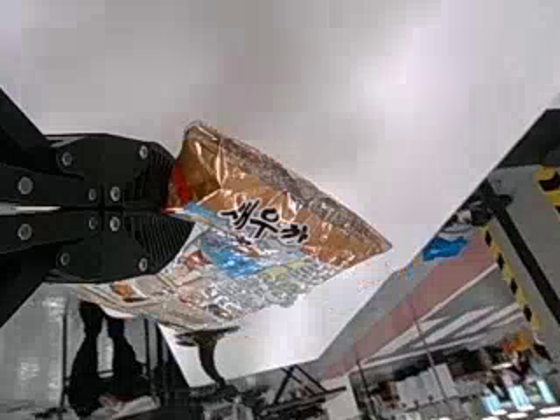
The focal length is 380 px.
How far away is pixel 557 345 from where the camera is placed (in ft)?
6.983

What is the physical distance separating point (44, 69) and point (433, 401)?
24.709 feet

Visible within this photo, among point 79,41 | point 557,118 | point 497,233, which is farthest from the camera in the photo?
point 497,233

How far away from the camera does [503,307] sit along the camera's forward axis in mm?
5381

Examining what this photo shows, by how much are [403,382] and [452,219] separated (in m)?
5.395

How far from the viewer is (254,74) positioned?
0.322 meters

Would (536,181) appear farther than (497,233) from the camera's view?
No

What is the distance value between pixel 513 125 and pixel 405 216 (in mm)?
212

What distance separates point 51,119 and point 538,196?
8.398 ft

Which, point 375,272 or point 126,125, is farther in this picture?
point 375,272

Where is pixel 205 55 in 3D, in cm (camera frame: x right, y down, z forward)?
(-5.7, -12.0, 29.8)

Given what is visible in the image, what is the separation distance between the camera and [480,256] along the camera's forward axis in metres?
3.240

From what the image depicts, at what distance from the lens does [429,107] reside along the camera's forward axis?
39.6cm

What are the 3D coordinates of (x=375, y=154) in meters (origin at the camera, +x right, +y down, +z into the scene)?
(0.115, -0.066, 0.447)

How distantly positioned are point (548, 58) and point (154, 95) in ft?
1.262

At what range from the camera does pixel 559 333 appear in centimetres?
211.6

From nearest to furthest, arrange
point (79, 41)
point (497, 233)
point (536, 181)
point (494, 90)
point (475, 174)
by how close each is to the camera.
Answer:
point (79, 41) → point (494, 90) → point (475, 174) → point (536, 181) → point (497, 233)

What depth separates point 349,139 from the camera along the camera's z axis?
0.416 m

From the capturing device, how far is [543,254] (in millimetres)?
2164

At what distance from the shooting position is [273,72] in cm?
32.3

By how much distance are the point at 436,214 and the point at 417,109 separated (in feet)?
0.942

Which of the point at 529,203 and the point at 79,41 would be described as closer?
the point at 79,41

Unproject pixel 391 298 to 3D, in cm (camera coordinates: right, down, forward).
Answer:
(113.4, 90.2, 379.3)
